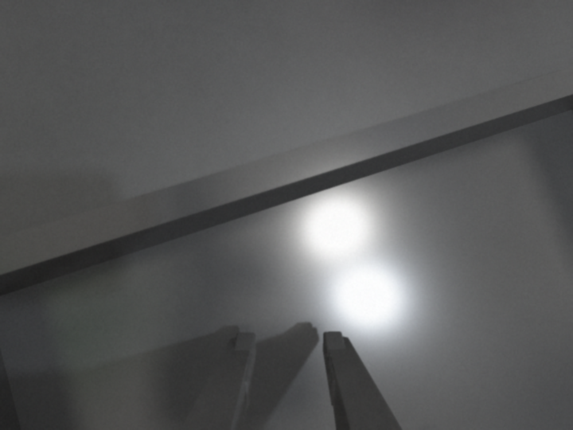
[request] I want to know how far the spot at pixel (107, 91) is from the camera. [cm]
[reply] approx. 11.8 cm
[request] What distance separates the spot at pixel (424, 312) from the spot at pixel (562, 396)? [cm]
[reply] approx. 5.7 cm
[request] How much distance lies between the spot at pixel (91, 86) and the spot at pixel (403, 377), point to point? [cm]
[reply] approx. 14.1 cm
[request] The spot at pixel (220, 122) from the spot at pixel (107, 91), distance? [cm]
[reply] approx. 3.8 cm
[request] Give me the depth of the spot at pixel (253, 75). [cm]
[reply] approx. 12.6 cm
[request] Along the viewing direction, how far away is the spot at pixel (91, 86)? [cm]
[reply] approx. 11.7 cm
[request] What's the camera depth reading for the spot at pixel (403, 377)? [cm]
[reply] approx. 11.4 cm
